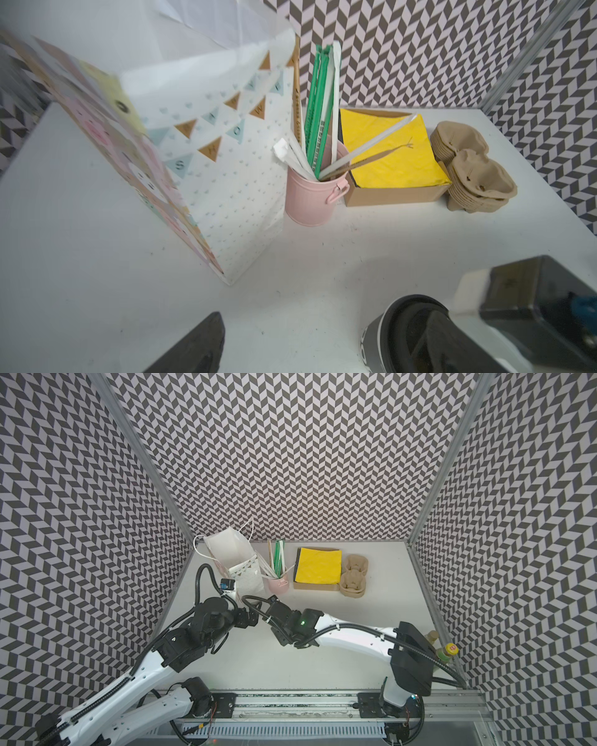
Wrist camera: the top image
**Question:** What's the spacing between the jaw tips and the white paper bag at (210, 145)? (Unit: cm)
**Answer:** 11.8 cm

